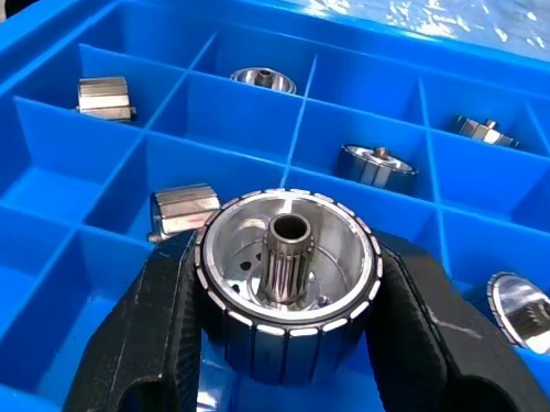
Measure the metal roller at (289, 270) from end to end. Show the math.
Actual size ≈ 3.7 cm
Opposite edges: (278, 189), (305, 382)
Size in the image = sqrt((305 - 278)^2 + (382 - 189)^2) = 195 px
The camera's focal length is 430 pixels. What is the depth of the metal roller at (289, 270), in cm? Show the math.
Depth = focal length * actual size / size in the image = 430 * 3.7 / 195 = 8.2 cm
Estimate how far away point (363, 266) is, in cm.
7.7
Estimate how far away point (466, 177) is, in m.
0.193
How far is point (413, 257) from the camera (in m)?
0.077
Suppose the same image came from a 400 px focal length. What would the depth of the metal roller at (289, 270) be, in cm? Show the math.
Depth = focal length * actual size / size in the image = 400 * 3.7 / 195 = 7.6 cm
